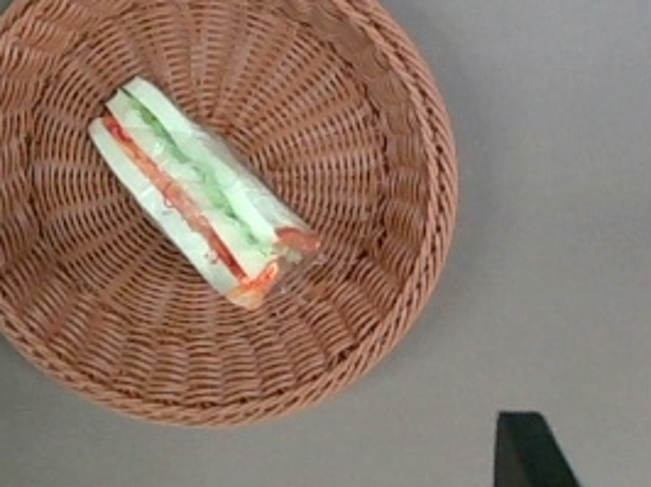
<question>To blur out the soft sandwich for privacy, which half of the image should I blur, left or right?</question>
<answer>left</answer>
<question>For the soft sandwich to come late in a sideways sweep across the picture, which side should the sweep start on, right or left?</question>
<answer>right</answer>
